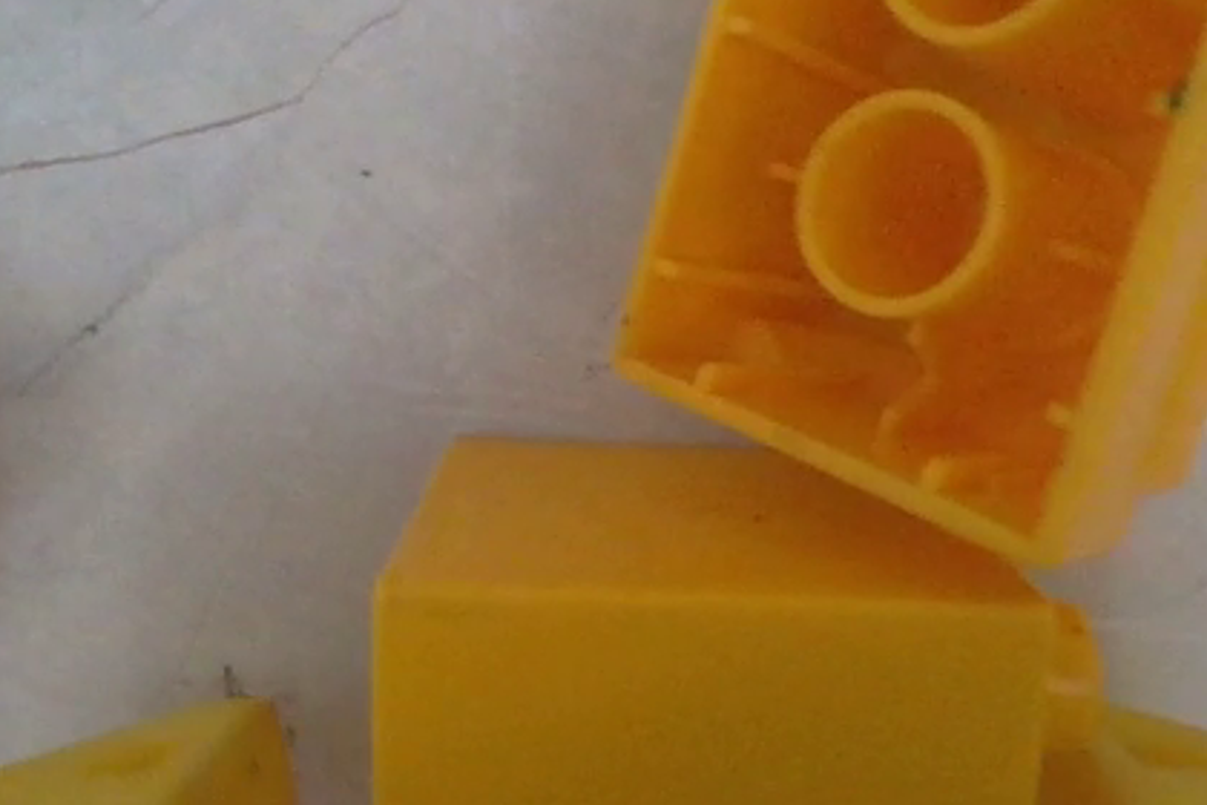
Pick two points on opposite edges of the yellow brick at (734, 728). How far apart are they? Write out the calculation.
True span ≈ 3.8 cm
Opposite edges: (375, 728), (1047, 728)
Span in the image = 1047 − 375 = 672 px
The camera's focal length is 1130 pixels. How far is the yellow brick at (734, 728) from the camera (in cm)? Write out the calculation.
Distance from the camera = focal length × true span / span in the image = 1130 × 3.8 / 672 = 6.4 cm
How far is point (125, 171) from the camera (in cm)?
8.9
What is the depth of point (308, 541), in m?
0.094
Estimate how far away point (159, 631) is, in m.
0.095
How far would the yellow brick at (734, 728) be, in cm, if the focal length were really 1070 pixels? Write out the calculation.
Distance from the camera = focal length × true span / span in the image = 1070 × 3.8 / 672 = 6.1 cm
